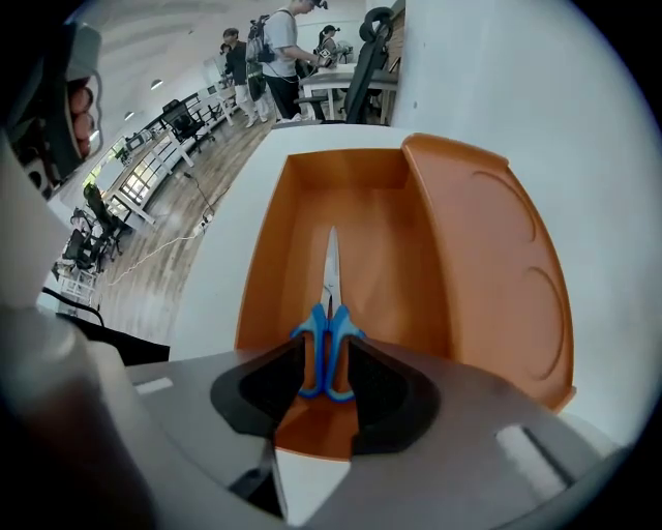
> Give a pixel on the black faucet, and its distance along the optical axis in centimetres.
not in the image
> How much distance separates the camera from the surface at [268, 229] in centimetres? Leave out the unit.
12.8
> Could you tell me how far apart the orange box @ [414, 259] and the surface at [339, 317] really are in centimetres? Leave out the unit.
9.2
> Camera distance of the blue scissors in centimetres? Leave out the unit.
13.2
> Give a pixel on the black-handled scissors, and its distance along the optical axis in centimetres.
black-handled scissors not visible
